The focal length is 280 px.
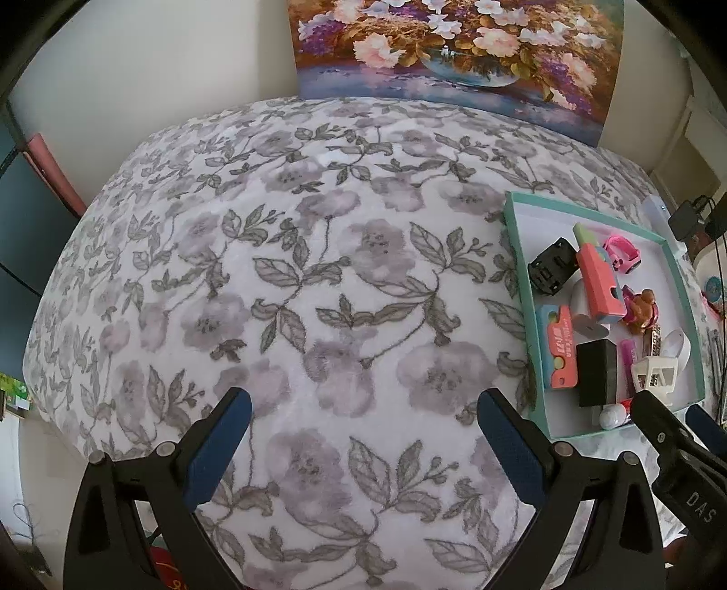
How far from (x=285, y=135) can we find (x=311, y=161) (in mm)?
109

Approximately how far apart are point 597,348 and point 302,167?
360mm

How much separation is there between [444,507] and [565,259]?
230 millimetres

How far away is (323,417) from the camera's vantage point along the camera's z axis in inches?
7.59

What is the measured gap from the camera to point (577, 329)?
7.71 inches

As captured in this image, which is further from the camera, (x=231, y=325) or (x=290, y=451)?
(x=231, y=325)

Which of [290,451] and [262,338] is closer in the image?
[290,451]

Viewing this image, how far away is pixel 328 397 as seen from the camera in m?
0.199

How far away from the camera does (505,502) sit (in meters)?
0.152

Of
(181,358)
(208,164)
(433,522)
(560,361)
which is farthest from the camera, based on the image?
(208,164)

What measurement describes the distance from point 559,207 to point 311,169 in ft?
0.962

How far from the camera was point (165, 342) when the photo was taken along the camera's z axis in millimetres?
225

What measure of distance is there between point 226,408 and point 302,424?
11.4 centimetres

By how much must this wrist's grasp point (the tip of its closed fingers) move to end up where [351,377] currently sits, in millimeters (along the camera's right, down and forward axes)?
(-8, 14, 74)

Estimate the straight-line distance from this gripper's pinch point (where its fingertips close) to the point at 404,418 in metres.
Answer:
0.078

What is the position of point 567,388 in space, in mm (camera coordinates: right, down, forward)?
(158, 59, 166)

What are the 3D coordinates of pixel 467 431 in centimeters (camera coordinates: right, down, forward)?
(7.7, 8.8, 18.0)

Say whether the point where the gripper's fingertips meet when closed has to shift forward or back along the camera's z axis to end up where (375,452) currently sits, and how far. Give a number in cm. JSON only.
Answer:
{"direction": "forward", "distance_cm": 4.9}

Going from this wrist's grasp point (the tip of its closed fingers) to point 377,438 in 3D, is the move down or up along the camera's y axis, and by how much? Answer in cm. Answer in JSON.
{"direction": "down", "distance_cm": 5.6}

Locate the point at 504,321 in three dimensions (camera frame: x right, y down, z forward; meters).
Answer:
(0.119, 0.008, 0.213)

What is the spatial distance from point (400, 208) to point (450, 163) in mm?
105

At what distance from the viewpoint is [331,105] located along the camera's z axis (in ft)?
1.280

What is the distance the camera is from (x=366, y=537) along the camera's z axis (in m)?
0.151

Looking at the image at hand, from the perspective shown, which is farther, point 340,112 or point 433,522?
point 340,112

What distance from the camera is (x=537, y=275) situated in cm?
19.9

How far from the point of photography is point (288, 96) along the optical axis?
43.0 cm

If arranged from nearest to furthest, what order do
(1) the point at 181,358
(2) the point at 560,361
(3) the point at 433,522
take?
1. (3) the point at 433,522
2. (2) the point at 560,361
3. (1) the point at 181,358
